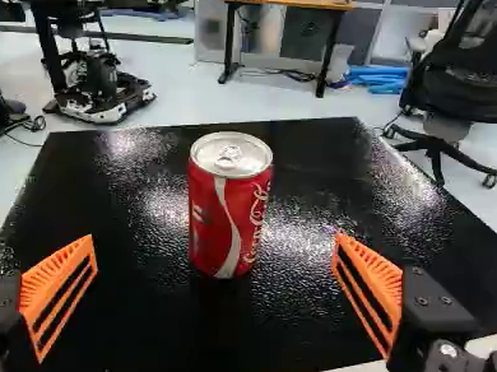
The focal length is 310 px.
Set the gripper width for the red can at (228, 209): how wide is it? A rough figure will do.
2 inches, roughly.
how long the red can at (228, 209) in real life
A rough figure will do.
5 inches or so.
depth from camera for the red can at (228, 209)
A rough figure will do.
The red can at (228, 209) sits about 8 inches away.
